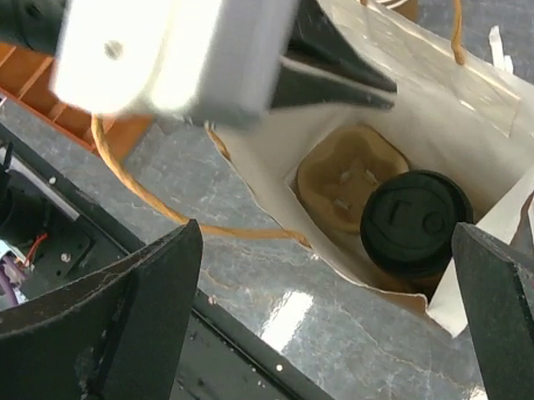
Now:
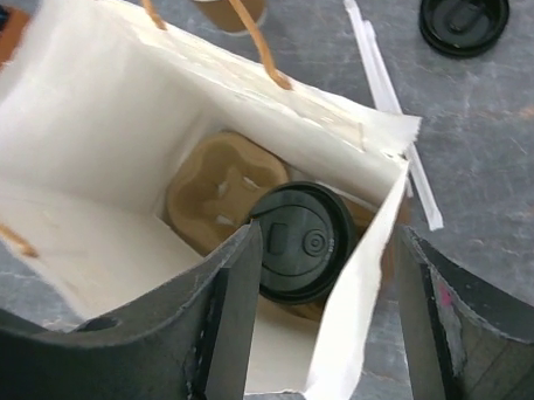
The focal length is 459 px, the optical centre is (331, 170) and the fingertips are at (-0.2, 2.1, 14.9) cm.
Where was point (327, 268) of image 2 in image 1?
[442, 248]
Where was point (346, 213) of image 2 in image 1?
[467, 203]
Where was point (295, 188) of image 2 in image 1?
[423, 174]
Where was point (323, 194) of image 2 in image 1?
[448, 184]
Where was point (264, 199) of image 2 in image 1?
[391, 181]
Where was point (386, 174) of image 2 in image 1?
[522, 167]
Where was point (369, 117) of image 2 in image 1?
[530, 94]
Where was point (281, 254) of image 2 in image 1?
[400, 227]
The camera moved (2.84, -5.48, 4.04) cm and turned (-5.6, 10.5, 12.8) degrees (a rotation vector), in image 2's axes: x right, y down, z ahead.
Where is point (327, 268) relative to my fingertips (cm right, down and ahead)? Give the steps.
Same point in image 1: (442, 248)
Lens distortion: small
Corrected for the turn = (442, 248) rotated by (5.6, -10.5, -12.8) degrees = (365, 185)
Shift in y = 185 - 268 = -83 px
Pixels from centre = 185 - 170 = 15 px
Depth = (focal length × move down - pixels from centre × move ahead) / shift = (459 × (-5.48) - 15 × 4.04) / (-83) = (-2515.32 - 60.6) / (-83) = -2575.92 / (-83) = 31.0 cm
Right of the camera = (x - centre x) × depth / focal length = (327 - 331) × 31.0 / 459 = -0.3 cm
Down from the camera = (y - centre y) × depth / focal length = (268 - 170) × 31.0 / 459 = 6.6 cm
From the fingertips = (right, down, depth) - fingertips = (-0.3, 6.6, 31.0) - (-0.2, 2.1, 14.9) = (-0.1, 4.5, 16.1) cm
Between the fingers? no
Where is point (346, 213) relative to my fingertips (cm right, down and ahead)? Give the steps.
Same point in image 1: (467, 203)
Lens distortion: small
Corrected for the turn = (467, 203) rotated by (5.6, -10.5, -12.8) degrees = (379, 137)
Shift in y = 137 - 213 = -76 px
Pixels from centre = 137 - 170 = -33 px
Depth = (focal length × move down - pixels from centre × move ahead) / shift = (459 × (-5.48) - (-33) × 4.04) / (-76) = (-2515.32 - (-133.32)) / (-76) = -2382 / (-76) = 31.3 cm
Right of the camera = (x - centre x) × depth / focal length = (346 - 331) × 31.3 / 459 = 1.0 cm
Down from the camera = (y - centre y) × depth / focal length = (213 - 170) × 31.3 / 459 = 2.9 cm
From the fingertips = (right, down, depth) - fingertips = (1.0, 2.9, 31.3) - (-0.2, 2.1, 14.9) = (1.2, 0.8, 16.4) cm
Between the fingers? no
